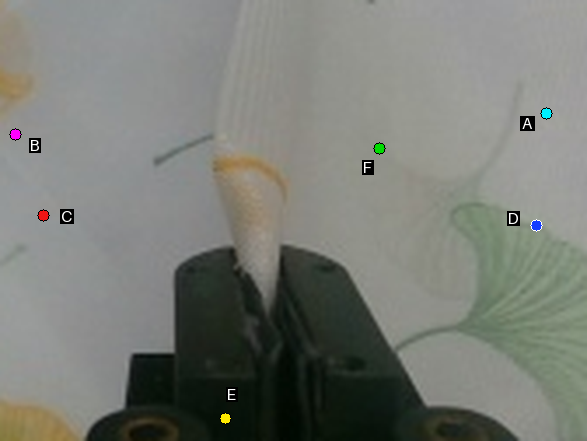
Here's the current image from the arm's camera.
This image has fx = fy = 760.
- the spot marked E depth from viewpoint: 8 cm
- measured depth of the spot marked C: 19 cm
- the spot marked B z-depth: 20 cm
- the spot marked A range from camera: 21 cm
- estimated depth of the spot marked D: 19 cm
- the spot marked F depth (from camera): 20 cm
